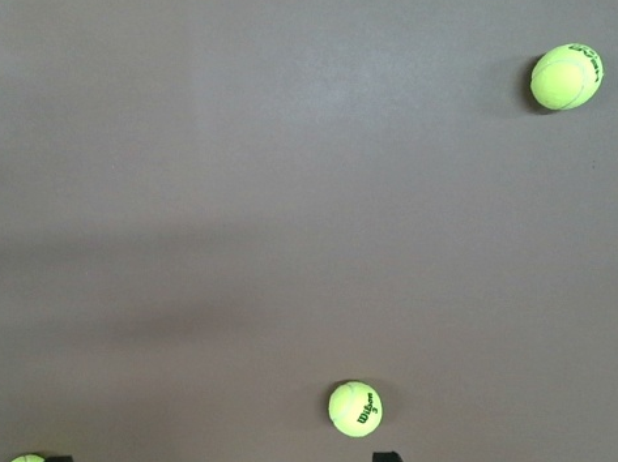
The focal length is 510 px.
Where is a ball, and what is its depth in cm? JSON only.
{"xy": [566, 76], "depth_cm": 52.7}
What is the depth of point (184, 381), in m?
0.690
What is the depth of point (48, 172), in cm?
62.2
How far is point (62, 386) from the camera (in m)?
0.698
